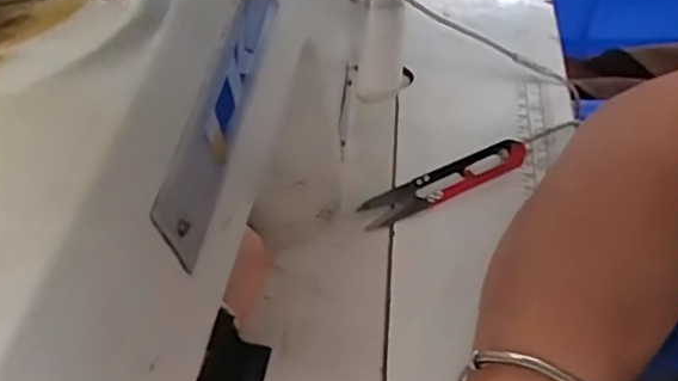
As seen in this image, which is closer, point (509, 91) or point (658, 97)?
point (658, 97)

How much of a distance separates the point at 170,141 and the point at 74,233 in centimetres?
3.8

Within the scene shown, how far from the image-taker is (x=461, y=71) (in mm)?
472

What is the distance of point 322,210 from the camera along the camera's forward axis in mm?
378

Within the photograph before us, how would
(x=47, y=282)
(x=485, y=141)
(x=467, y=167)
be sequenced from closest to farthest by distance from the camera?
(x=47, y=282) < (x=467, y=167) < (x=485, y=141)

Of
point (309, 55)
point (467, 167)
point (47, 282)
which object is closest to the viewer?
point (47, 282)

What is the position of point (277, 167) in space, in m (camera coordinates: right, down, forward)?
(-0.032, -0.012, 0.342)

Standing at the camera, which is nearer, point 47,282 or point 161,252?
point 47,282

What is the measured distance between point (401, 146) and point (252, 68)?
0.270 metres

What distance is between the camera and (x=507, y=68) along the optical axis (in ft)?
1.441

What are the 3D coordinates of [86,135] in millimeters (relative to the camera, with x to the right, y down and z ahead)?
(-49, -11, 130)

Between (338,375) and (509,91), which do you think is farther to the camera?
(509,91)

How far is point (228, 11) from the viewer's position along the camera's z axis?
0.602 feet

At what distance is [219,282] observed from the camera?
0.174 metres

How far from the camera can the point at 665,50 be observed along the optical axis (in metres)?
0.598

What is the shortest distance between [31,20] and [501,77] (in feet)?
1.167

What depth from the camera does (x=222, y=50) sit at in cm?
18.0

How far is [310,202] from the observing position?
14.54 inches

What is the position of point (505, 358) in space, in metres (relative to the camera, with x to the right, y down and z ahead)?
(0.067, 0.067, 0.266)

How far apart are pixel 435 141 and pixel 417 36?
7.3 cm

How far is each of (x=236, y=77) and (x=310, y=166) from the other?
17.1 centimetres

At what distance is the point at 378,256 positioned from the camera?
1.219 ft

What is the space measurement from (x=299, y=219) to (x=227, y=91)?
0.193 meters
